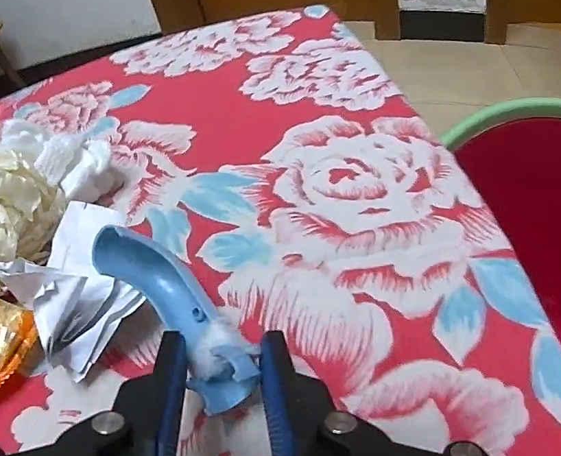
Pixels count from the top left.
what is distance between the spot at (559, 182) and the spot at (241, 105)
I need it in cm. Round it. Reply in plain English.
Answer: The straight-line distance between the spot at (559, 182) and the spot at (241, 105) is 25 cm.
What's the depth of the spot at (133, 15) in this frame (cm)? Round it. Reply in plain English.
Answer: From where the picture was taken, the spot at (133, 15) is about 158 cm away.
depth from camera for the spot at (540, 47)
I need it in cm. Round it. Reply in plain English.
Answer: The spot at (540, 47) has a depth from the camera of 137 cm.
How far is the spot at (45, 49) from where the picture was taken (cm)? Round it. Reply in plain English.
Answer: The depth of the spot at (45, 49) is 173 cm.
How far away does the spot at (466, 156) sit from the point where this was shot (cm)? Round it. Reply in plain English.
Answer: The distance from the camera to the spot at (466, 156) is 27 cm.
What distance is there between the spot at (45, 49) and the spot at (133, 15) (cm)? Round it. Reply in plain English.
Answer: The actual distance between the spot at (45, 49) and the spot at (133, 15) is close to 55 cm.
